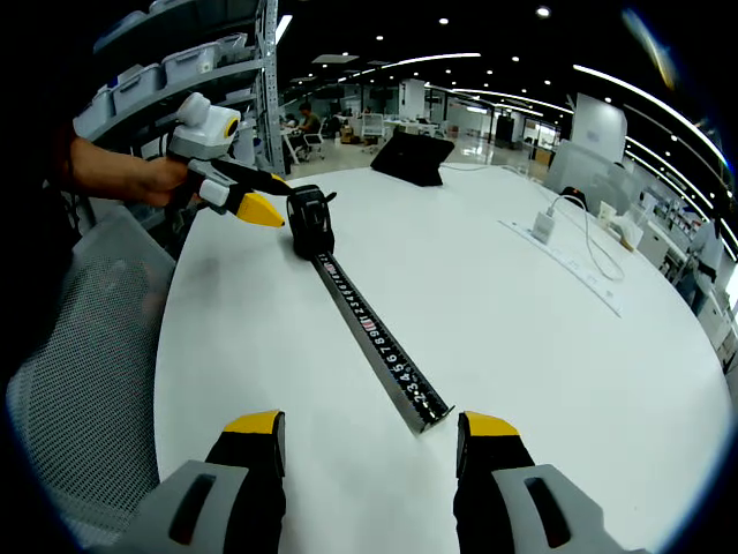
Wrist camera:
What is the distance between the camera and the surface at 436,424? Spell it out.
sixteen centimetres

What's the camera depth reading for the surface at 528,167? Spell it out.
three hundred sixty-nine centimetres

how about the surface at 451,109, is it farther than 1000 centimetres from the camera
no

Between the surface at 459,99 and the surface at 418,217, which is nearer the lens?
the surface at 418,217

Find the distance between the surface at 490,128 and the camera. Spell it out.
four hundred thirty-six centimetres

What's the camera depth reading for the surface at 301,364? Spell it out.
twenty centimetres

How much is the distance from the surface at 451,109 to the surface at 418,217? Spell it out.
six hundred twelve centimetres

